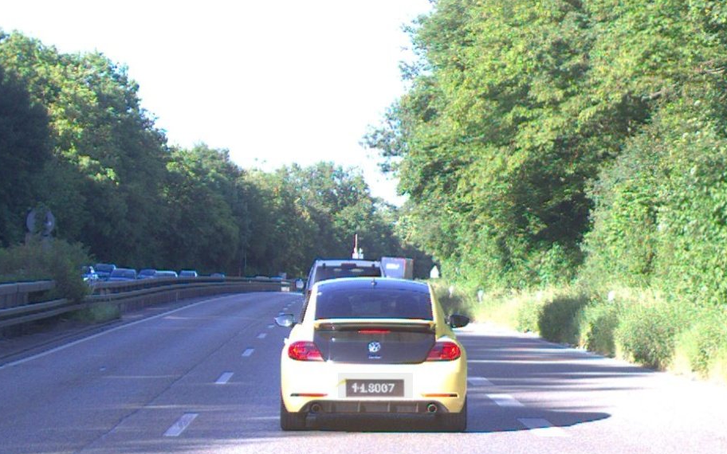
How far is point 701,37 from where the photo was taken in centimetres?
5276

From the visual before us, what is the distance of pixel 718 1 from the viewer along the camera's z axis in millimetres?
51228

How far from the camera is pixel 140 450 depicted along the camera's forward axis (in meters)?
23.0

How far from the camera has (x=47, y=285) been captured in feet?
176

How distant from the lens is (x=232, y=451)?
75.3 feet

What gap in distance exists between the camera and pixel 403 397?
24.5 metres

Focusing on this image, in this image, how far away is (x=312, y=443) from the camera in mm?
24238
